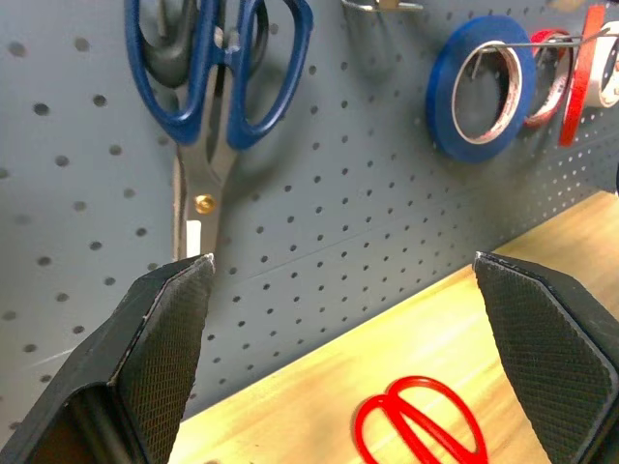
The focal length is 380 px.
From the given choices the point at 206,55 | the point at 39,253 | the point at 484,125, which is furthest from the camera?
the point at 484,125

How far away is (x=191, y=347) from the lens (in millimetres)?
86

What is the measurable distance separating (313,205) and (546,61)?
0.266 m

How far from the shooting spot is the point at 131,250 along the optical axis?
22.8 centimetres

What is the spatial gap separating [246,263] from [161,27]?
0.159m

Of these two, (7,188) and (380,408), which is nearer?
(7,188)

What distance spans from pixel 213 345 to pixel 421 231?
0.220 metres

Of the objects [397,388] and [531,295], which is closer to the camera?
[531,295]

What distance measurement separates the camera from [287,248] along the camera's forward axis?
0.954ft

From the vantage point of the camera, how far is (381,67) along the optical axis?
0.863 feet

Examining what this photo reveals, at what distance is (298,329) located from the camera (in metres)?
0.336

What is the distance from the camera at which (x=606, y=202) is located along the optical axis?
508mm

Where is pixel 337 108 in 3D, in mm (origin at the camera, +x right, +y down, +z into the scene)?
(19, -85, 257)

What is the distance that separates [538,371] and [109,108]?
20.8 cm

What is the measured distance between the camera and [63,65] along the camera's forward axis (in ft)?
0.573

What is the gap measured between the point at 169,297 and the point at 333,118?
0.688 ft

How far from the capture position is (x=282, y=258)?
29.2 centimetres

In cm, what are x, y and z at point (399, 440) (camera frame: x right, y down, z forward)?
(6.4, 14.6, 26.6)

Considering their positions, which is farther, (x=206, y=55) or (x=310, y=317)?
(x=310, y=317)

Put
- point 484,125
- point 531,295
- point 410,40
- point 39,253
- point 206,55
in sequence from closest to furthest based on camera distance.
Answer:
point 531,295, point 206,55, point 39,253, point 410,40, point 484,125

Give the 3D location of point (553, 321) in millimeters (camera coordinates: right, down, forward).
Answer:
(47, 17, 72)

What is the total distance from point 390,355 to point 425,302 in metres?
0.073

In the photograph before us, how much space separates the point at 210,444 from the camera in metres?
0.267
